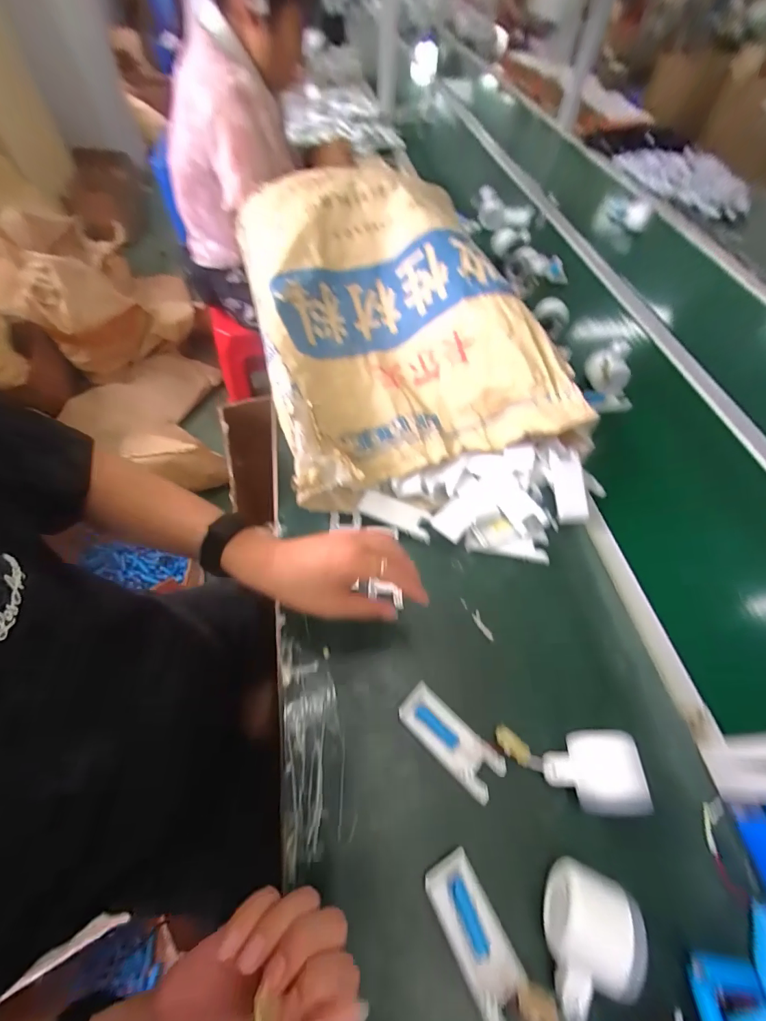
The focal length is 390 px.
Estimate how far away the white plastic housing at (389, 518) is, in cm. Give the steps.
Edges: (358, 505), (430, 535)
Real size ~ 10.1 cm
Size in pixels = sqrt((430 - 358)**2 + (535 - 505)**2) = 78 px
Distance = focal length * real size / size in pixels = 390 * 10.1 / 78 = 50.5 cm
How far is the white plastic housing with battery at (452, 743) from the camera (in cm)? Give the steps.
Edges: (412, 690), (503, 777)
Real size ~ 12.2 cm
Size in pixels = sqrt((503 - 412)**2 + (777 - 690)**2) = 126 px
Distance = focal length * real size / size in pixels = 390 * 12.2 / 126 = 37.8 cm
